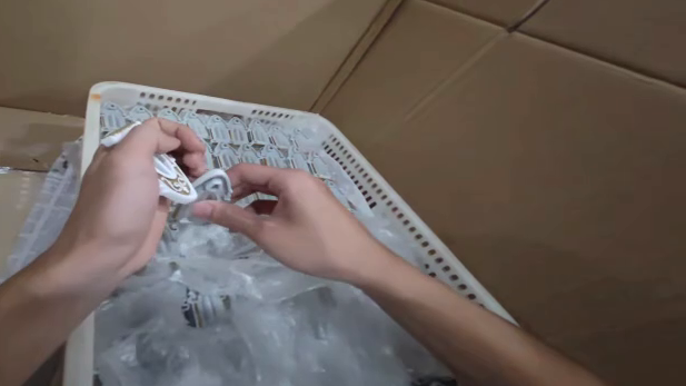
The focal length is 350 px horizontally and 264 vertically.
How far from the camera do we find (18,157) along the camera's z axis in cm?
37.7

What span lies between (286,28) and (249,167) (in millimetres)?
478

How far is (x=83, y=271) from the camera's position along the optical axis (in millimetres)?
152

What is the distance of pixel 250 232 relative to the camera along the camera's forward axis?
24.2 centimetres

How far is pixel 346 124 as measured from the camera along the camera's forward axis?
0.72 meters

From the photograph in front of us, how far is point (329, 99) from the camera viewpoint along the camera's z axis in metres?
0.69

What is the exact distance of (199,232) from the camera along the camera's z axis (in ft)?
1.19

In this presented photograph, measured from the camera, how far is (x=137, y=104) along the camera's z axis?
0.45 metres

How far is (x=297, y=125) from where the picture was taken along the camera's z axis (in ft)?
2.09

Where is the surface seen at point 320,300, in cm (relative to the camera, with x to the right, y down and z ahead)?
(-2.9, 14.7, 41.1)

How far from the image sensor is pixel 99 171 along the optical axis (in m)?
0.16

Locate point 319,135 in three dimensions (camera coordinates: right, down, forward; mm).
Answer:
(-41, -140, 656)

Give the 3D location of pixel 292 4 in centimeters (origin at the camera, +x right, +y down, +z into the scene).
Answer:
(-7.5, -42.5, 54.6)

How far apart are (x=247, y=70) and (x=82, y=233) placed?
552 mm
